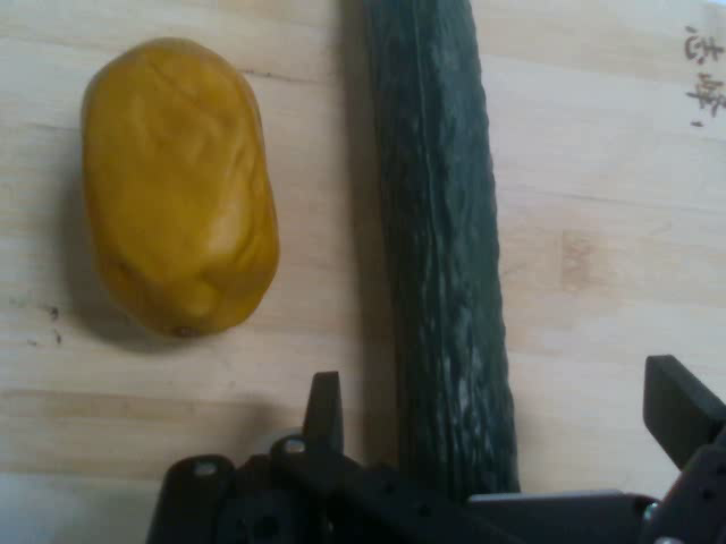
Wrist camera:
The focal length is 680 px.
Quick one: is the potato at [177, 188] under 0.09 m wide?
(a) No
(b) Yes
(b) Yes
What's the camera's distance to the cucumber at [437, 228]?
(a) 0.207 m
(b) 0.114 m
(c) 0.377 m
(a) 0.207 m
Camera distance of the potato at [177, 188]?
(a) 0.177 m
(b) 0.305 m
(a) 0.177 m
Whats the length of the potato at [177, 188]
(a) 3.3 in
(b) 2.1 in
(a) 3.3 in
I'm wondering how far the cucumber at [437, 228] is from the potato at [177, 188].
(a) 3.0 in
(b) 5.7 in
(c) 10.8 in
(a) 3.0 in
